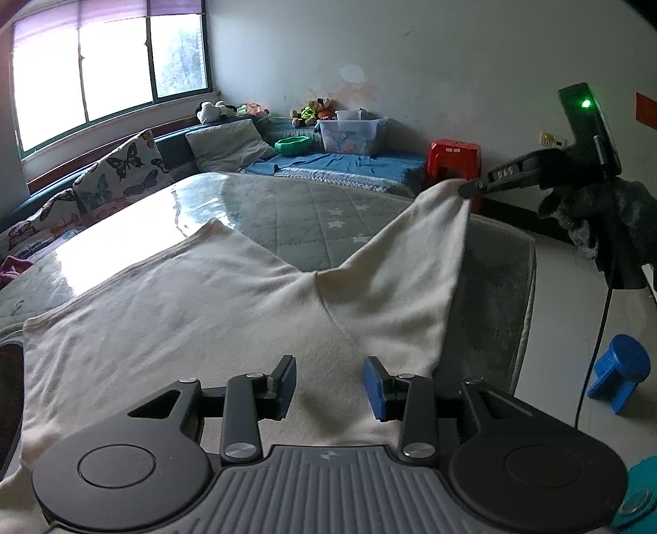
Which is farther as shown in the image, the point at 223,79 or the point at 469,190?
the point at 223,79

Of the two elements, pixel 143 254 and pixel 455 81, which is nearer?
pixel 143 254

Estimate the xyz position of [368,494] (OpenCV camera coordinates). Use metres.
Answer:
(0.008, 0.042, 0.052)

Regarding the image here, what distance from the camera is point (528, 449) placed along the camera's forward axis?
0.05 meters

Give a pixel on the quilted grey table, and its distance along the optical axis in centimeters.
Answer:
(296,214), 39.0 centimeters

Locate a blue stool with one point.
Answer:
(620, 370)

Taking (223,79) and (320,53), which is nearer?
(320,53)

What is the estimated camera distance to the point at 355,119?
182.3 cm

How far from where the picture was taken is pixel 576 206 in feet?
0.66

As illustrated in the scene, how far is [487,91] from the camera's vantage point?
1410mm

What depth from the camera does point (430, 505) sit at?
48 mm

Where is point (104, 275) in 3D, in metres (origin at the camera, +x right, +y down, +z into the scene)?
(-0.286, -0.019, 0.307)

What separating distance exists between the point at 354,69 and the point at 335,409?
2.33m

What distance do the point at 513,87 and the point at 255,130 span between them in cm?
188.7

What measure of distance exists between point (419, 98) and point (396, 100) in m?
0.17

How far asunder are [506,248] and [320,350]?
242 millimetres

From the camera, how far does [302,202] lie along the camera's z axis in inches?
16.72

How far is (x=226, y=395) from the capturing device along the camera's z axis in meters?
0.09

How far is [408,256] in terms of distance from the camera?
0.914ft

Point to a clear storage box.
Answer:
(353, 132)
